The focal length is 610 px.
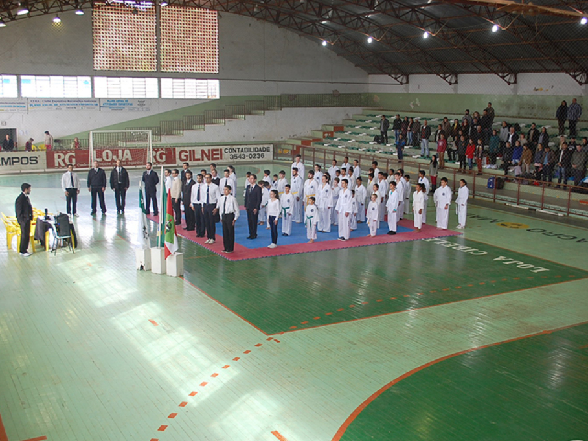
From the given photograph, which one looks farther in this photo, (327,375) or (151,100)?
(151,100)

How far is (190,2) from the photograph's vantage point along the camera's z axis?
125 feet

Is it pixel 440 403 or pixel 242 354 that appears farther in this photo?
pixel 242 354

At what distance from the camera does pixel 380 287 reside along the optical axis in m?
14.1

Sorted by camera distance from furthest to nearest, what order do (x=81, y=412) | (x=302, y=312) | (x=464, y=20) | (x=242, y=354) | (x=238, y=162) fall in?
(x=238, y=162), (x=464, y=20), (x=302, y=312), (x=242, y=354), (x=81, y=412)

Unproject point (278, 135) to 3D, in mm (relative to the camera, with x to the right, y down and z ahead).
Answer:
(-1155, -6208, 44415)

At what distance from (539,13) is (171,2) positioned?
75.5ft

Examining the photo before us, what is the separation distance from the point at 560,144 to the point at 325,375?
20760mm

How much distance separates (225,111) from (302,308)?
3191cm

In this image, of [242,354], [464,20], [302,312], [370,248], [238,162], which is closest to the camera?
[242,354]

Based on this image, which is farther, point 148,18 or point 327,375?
point 148,18

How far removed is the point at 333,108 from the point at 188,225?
28089mm

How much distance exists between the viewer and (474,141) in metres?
30.1

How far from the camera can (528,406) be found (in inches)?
341

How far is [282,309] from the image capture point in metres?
12.6

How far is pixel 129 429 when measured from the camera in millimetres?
7995

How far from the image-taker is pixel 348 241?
60.9ft

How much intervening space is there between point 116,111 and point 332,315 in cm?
3096

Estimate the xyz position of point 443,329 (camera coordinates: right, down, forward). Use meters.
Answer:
(2.86, 2.10, 11.56)

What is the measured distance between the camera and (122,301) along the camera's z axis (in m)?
12.9

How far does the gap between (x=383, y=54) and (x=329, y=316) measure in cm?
3245

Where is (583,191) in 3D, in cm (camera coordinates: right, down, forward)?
(1123, -113, 2324)

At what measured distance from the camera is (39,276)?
1471 centimetres
